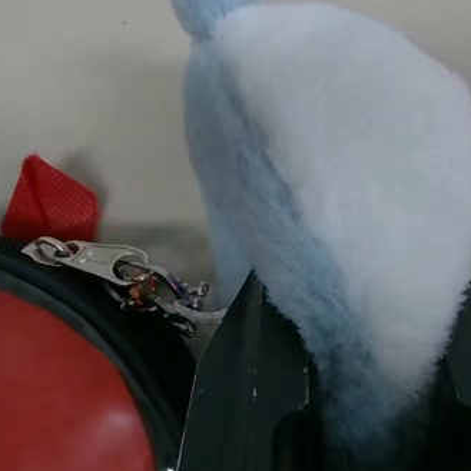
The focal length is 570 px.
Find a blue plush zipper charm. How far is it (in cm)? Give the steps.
Position in the image: (338, 208)
Endpoints: (306, 3), (409, 463)
Size in the image = √((409 - 306)² + (463 - 3)²) = 471 px
Physical size ≈ 5.7 cm
Depth = focal length × physical size / size in the image = 570 × 5.7 / 471 = 6.9 cm
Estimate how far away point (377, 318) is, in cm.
6.2
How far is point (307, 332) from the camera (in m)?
0.064
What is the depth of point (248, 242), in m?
0.069
